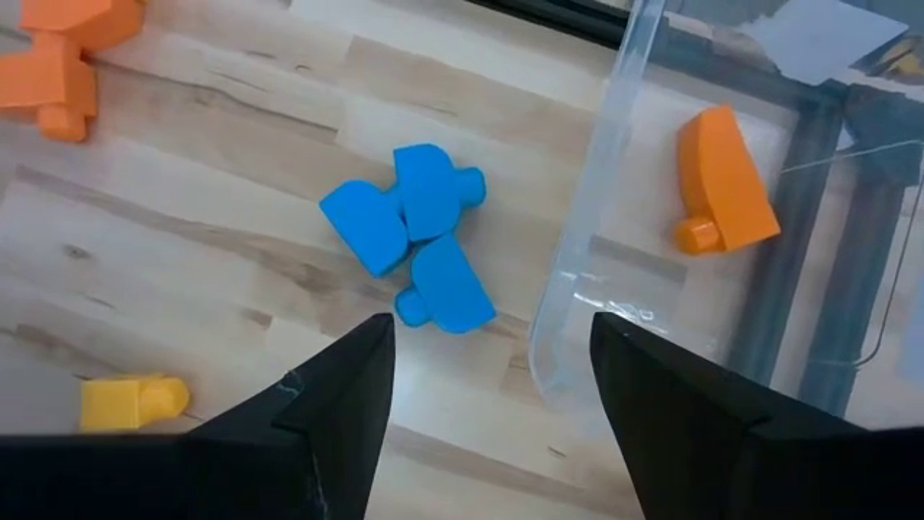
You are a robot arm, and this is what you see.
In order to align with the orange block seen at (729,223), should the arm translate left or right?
right
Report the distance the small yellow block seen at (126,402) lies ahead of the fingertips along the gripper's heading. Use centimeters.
roughly 15.7 centimeters
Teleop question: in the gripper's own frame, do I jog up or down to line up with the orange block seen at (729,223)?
down
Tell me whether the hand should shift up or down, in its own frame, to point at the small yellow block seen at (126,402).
down
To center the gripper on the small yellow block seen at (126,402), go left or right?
left
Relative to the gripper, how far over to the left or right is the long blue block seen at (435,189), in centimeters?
2.8 centimeters left
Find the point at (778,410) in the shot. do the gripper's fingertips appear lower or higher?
higher
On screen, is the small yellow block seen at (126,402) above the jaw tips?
no
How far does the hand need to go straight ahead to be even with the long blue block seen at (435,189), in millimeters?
roughly 217 millimeters
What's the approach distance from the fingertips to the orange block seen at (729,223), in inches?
roughly 8.1 inches
